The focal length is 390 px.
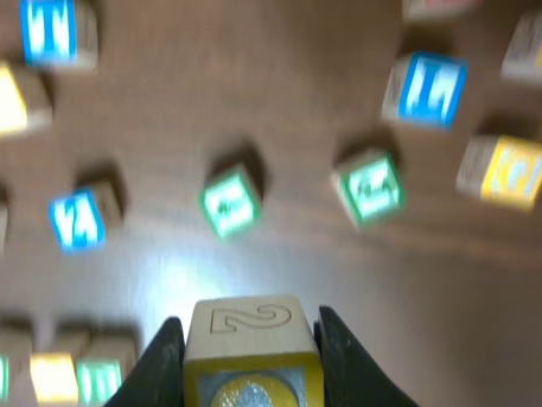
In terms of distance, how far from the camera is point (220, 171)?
0.248 metres

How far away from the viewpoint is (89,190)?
222 millimetres

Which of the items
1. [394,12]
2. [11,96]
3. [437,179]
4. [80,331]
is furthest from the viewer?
[80,331]

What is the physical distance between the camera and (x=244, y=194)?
0.220 meters

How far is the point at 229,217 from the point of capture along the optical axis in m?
0.223

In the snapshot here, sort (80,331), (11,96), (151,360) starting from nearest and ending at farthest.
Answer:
(151,360), (11,96), (80,331)

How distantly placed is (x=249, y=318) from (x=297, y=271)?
171 mm

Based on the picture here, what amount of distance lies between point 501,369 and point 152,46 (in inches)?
12.65

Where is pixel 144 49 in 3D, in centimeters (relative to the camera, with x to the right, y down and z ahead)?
(-7.8, -9.4, 22.9)

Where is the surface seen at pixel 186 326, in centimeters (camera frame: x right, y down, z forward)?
(-6.1, 8.9, 27.3)

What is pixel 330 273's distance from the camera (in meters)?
0.265

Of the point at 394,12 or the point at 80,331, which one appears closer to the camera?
the point at 394,12

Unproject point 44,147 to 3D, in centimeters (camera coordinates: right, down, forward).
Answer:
(-15.0, -3.7, 24.2)

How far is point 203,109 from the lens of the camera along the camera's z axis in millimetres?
238

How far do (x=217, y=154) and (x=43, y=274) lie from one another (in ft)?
0.506

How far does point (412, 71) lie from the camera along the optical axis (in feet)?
0.678

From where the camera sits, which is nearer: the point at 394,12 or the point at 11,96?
the point at 11,96

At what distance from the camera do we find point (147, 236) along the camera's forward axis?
0.257 m

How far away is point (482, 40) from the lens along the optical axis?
233 mm

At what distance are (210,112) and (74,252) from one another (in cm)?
13.7

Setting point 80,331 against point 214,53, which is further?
point 80,331

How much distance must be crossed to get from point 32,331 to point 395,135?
0.956 feet

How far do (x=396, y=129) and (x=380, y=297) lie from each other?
0.113m
